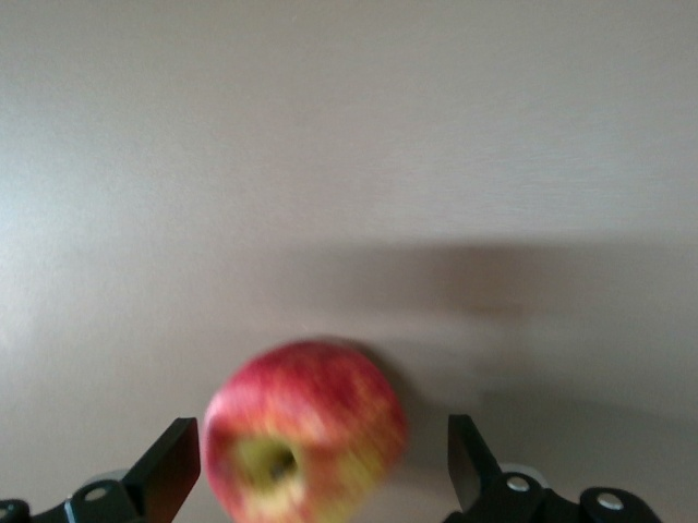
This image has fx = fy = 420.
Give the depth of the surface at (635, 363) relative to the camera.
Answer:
6.1 in
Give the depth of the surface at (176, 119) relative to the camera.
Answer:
8.1 in
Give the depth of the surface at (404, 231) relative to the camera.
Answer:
7.0 in
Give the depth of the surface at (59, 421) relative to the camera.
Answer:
9.9 in
